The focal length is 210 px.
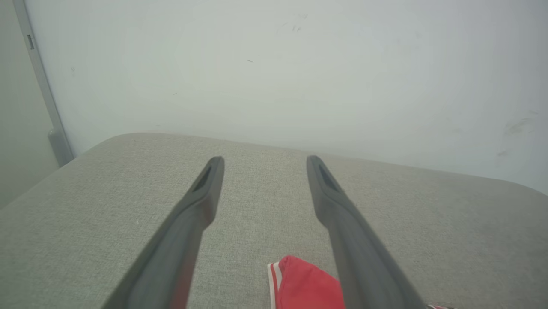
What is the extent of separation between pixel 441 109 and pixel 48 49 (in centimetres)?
116.9

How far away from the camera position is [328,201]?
77 millimetres

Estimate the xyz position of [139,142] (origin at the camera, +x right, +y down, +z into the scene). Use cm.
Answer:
(-28.7, -0.8, 45.1)

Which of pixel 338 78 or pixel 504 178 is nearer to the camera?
pixel 338 78

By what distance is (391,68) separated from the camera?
55.4cm

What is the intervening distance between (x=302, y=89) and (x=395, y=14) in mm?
282

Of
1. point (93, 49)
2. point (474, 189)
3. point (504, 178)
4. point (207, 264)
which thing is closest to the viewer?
point (207, 264)

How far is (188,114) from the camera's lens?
0.65 meters

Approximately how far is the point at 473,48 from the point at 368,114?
0.31 m

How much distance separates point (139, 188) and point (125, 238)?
0.09 metres

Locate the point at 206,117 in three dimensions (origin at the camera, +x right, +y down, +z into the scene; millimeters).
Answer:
(-205, -89, 650)

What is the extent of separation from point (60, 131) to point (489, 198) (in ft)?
4.03

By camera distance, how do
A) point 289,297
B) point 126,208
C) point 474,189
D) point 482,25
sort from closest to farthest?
point 289,297 → point 126,208 → point 474,189 → point 482,25

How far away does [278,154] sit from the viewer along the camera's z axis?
0.46m

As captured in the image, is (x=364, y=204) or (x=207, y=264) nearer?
(x=207, y=264)

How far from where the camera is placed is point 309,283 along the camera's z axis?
19.2 centimetres

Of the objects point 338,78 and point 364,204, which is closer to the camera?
point 364,204

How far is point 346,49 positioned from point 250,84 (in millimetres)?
270

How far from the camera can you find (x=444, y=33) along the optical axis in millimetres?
510

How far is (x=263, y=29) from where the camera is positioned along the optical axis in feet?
1.73

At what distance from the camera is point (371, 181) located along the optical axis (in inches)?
15.89

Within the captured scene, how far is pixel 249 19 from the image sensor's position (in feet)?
1.70

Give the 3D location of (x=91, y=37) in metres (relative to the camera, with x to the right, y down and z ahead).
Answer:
(-0.499, -0.299, 0.560)
